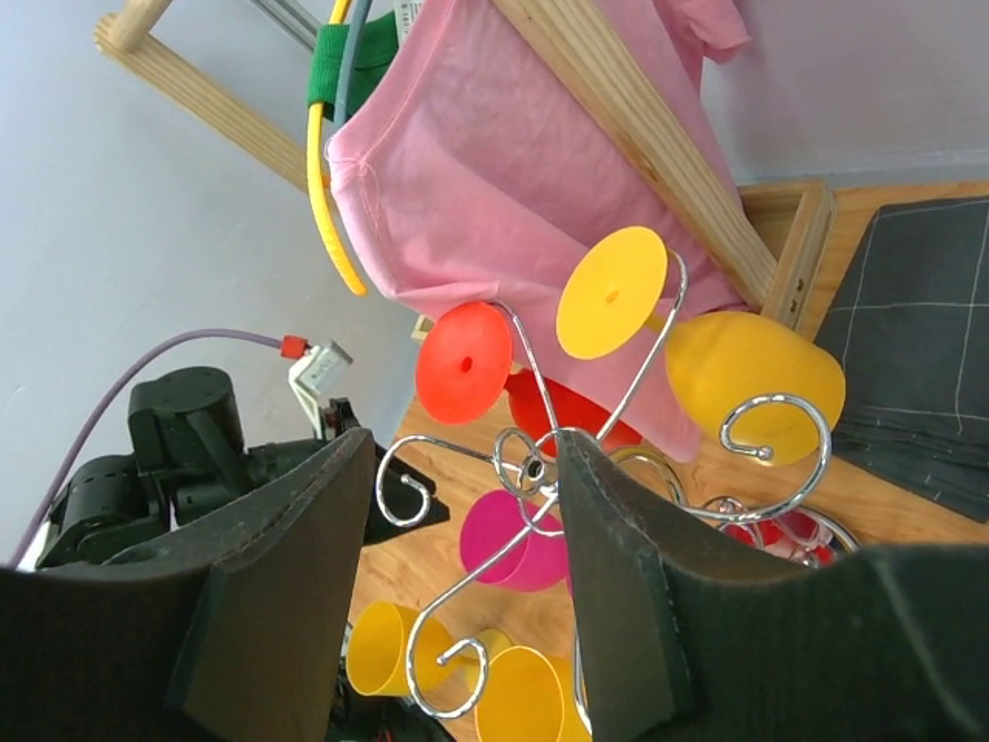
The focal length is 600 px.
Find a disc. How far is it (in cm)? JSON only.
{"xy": [612, 289], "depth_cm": 31.1}
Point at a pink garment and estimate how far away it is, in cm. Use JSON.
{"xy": [479, 181], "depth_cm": 36.5}
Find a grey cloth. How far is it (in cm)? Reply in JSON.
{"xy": [904, 328], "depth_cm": 50.5}
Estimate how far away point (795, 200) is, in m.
0.607
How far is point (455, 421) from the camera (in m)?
0.351
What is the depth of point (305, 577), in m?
0.096
